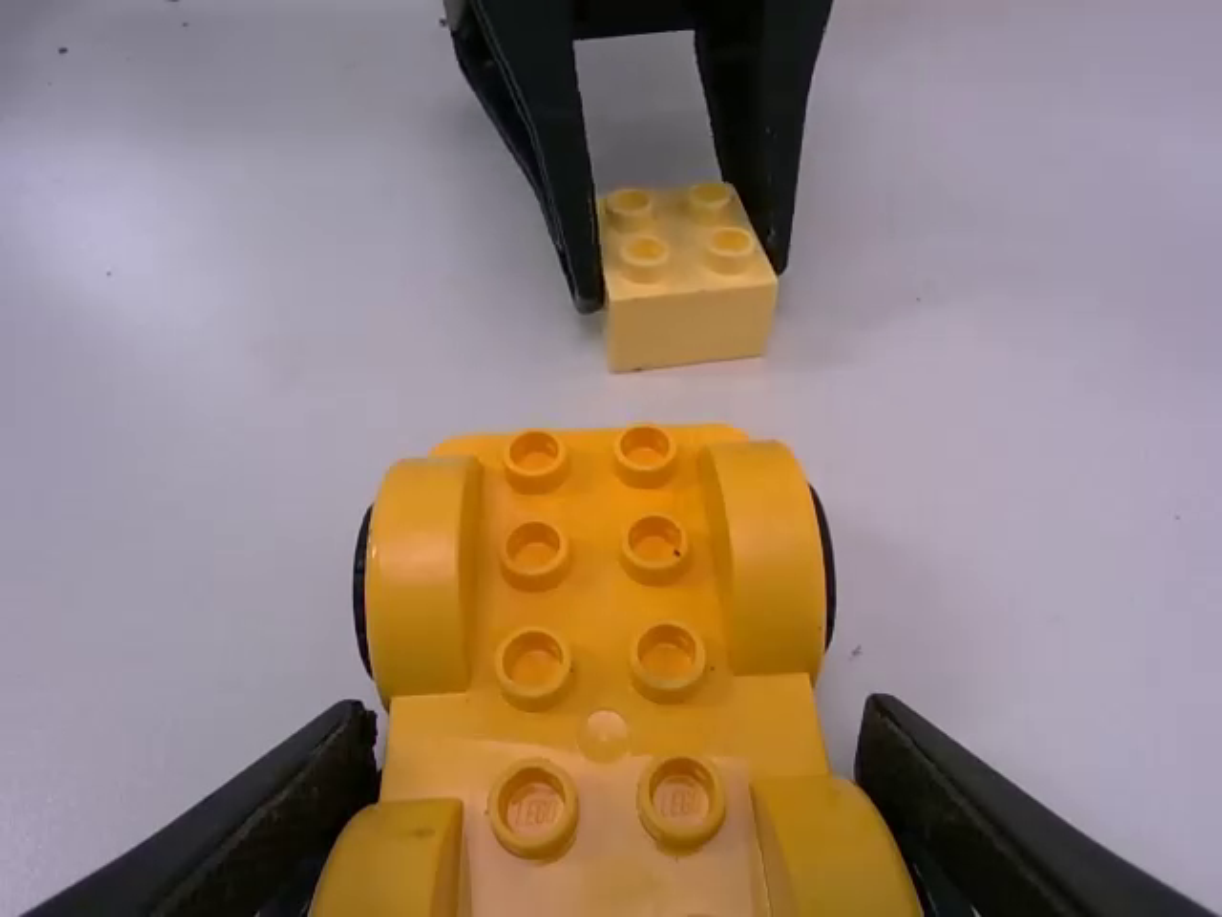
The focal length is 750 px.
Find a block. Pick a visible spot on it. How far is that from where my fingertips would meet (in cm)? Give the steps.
Where the fingertips would meet: at (618, 742), depth ≈ 9.5 cm
Block: at (690, 276), depth ≈ 14.0 cm
Ahead = object depth - fingertip depth = 14.0 - 9.5 = 4.5 cm
Right of the fingertips ≈ 1.4 cm
Down from the fingertips ≈ -7.0 cm
Distance = √(ahead² + right² + down²) = √(4.5² + 1.4² + (-7.0)²) = 8.4 cm
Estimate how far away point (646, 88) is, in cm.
22.6
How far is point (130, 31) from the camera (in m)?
0.257
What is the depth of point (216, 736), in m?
0.108
